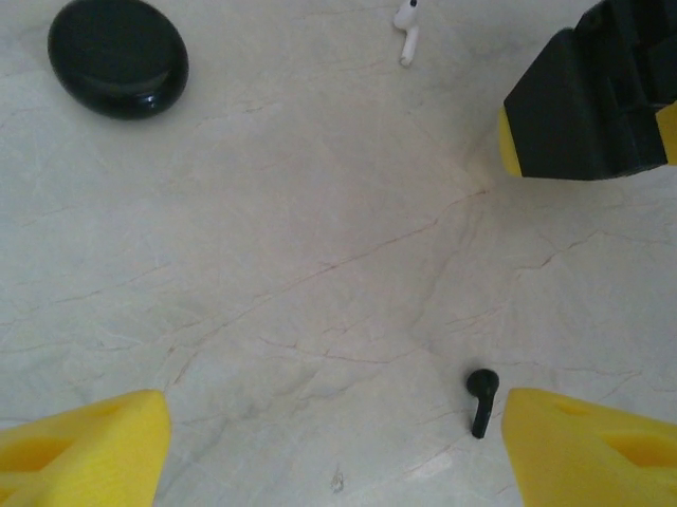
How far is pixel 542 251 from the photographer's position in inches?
9.05

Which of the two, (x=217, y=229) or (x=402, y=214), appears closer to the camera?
(x=217, y=229)

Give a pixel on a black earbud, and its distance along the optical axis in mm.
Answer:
[481, 398], 193 mm

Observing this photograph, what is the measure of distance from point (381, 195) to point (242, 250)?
0.07 m

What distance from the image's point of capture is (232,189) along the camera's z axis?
7.10 inches

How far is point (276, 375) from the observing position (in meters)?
0.17

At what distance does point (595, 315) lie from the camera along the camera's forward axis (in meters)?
0.23

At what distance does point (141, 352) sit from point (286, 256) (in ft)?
0.23

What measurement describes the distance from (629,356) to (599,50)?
0.17 meters

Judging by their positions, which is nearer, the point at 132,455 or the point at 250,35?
the point at 132,455

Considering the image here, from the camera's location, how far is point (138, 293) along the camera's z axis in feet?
0.53

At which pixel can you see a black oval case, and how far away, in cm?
(119, 69), 15.5 cm

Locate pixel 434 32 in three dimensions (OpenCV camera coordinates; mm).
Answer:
(57, -124, 229)

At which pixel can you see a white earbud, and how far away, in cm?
(409,45), 21.7 cm

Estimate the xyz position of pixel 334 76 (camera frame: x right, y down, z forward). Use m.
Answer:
(0.001, -0.088, 0.205)

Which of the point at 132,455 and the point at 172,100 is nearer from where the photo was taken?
the point at 132,455

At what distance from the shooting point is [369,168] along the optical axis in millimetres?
203

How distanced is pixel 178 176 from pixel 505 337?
17.6 centimetres

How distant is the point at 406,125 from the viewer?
214mm

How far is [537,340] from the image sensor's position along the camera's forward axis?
0.22 meters
